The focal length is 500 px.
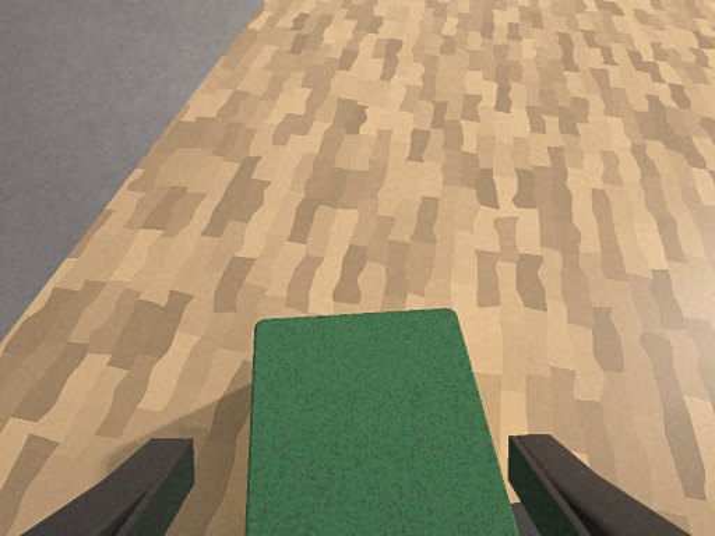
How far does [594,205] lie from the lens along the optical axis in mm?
283

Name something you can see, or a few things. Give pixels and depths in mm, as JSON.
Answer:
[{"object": "sponge", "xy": [370, 430], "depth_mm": 152}]

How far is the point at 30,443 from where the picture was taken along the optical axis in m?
0.185

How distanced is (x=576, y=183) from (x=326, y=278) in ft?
0.536

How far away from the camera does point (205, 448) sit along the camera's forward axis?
185 millimetres

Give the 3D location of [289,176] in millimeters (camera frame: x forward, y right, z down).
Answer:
(293, -39, -53)

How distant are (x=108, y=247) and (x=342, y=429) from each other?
16.6 centimetres

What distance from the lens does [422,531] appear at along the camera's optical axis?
0.440 ft

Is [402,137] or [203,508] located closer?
[203,508]

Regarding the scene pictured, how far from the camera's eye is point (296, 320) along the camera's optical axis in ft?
0.586

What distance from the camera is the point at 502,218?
0.274 m

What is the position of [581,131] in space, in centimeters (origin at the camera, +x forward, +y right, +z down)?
(33.3, 14.8, -9.0)

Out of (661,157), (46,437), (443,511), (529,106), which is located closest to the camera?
(443,511)

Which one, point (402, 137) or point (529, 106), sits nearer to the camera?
point (402, 137)

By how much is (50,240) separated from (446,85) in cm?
152.6

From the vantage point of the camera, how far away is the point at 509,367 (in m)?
0.212

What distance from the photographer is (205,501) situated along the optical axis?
17.3cm

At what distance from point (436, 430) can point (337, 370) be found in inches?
1.44
